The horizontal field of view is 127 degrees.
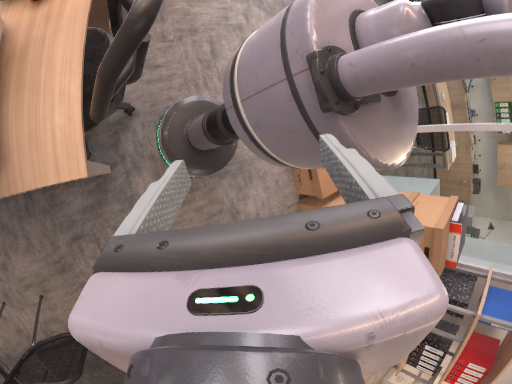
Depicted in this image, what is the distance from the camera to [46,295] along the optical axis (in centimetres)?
89.1

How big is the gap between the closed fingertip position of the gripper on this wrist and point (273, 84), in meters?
0.17

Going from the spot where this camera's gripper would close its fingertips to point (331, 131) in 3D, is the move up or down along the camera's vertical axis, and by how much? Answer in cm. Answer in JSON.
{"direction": "up", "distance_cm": 5.1}

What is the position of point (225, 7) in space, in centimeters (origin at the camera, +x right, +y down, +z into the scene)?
(-22.7, -137.1, 131.6)

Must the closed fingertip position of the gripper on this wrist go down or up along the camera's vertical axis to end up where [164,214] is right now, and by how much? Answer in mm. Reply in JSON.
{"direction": "down", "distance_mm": 40}

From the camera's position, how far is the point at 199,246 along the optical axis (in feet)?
0.23

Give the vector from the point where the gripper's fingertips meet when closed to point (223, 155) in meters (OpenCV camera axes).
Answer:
(-0.163, -0.161, 0.976)

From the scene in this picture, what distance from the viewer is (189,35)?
122.6cm

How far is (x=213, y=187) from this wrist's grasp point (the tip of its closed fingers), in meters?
1.27

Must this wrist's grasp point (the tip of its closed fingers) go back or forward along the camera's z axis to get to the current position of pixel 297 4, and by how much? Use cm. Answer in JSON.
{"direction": "forward", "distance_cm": 5.5}

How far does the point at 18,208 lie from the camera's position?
80.1 cm

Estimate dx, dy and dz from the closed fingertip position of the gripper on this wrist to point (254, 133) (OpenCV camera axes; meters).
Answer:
(0.000, -0.080, 0.224)

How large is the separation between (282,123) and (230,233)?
0.942 ft

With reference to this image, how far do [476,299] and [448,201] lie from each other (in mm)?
1068

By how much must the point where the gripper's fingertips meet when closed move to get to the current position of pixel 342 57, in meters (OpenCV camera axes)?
(0.097, -0.120, 0.025)

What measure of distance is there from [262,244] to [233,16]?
1.85m

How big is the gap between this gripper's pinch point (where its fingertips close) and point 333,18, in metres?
0.24

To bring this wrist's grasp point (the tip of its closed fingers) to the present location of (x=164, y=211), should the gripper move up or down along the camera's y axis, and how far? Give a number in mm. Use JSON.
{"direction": "down", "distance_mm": 38}

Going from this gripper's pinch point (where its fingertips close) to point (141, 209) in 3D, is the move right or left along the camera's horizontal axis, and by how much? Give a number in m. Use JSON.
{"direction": "left", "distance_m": 0.063}

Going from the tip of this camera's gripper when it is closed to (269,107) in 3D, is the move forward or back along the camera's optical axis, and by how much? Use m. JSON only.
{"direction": "forward", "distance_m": 0.146}
